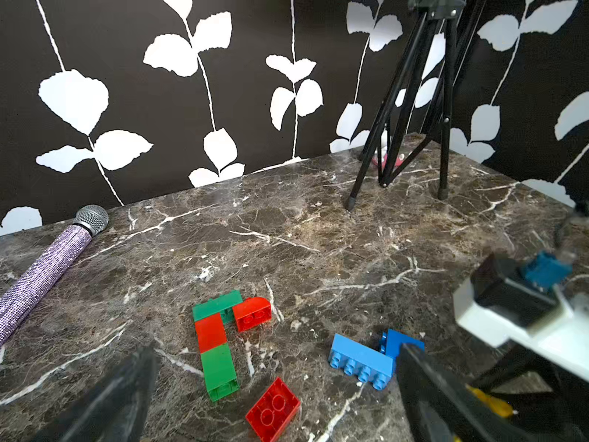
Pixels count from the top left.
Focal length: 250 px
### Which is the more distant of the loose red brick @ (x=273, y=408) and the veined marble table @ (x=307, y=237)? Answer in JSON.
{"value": "veined marble table"}

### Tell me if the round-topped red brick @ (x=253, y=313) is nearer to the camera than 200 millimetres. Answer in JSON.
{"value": false}

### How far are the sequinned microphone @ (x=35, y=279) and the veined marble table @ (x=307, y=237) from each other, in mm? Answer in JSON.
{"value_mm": 418}

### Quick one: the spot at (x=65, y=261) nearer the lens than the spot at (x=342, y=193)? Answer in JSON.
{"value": true}

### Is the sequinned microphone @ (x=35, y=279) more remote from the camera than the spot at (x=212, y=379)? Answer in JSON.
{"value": true}

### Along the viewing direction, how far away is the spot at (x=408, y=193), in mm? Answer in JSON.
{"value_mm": 568}

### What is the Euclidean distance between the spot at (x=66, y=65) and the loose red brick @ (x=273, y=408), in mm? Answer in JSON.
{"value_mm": 555}

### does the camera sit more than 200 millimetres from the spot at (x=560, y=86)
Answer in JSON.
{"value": true}

